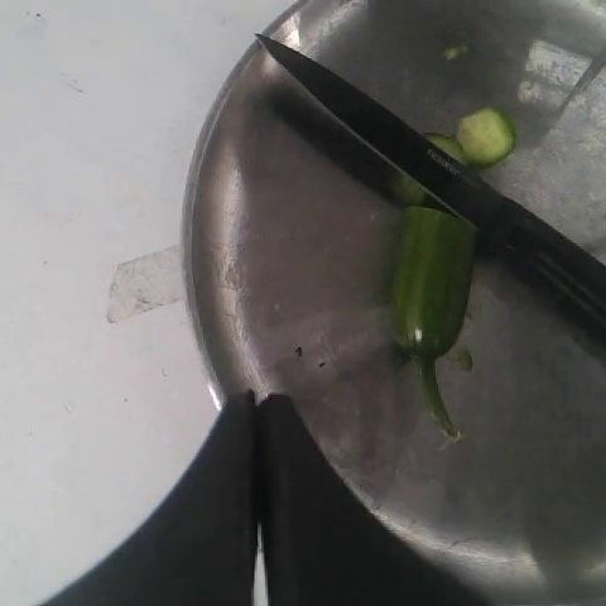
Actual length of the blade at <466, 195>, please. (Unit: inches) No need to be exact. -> 5
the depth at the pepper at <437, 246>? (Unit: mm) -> 232
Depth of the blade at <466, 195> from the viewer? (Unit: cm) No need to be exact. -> 25
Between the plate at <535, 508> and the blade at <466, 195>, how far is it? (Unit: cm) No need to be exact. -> 12
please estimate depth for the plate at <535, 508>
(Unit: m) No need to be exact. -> 0.24
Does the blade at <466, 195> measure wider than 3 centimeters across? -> no
